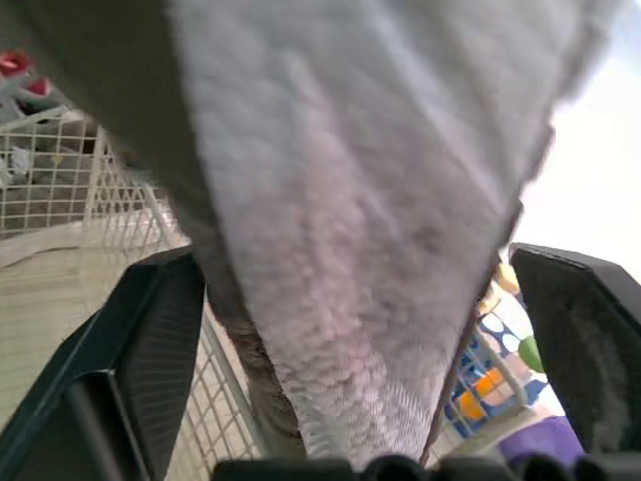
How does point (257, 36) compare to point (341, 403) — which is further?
point (341, 403)

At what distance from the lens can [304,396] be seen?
0.282 feet

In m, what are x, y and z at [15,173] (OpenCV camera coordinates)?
(-0.241, -0.053, 0.364)

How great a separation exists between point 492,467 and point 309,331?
0.114 ft

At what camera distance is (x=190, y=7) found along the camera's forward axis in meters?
0.058

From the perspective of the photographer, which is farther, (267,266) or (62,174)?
(62,174)

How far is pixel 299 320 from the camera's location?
76mm

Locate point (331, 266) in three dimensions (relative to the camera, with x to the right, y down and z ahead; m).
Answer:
(0.002, 0.004, 0.074)

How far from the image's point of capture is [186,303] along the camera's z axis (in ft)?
0.276

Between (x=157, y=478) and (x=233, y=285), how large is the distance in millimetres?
33

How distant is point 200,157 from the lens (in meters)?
0.066

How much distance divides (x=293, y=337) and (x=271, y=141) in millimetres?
33

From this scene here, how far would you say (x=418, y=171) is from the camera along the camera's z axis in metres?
0.069

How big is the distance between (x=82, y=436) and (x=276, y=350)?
0.103 feet

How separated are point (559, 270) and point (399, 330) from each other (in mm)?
32

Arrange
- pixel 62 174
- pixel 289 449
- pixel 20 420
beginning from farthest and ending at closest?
pixel 62 174 → pixel 289 449 → pixel 20 420

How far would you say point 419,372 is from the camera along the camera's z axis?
98 mm

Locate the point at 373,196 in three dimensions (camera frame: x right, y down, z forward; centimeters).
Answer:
(0.8, -0.7, 7.1)

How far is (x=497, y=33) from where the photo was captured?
0.063m

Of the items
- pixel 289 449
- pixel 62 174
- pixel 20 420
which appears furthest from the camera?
pixel 62 174

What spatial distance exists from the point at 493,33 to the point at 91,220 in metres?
0.400

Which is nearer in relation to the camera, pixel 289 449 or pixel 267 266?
pixel 267 266

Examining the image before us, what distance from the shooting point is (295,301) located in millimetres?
74
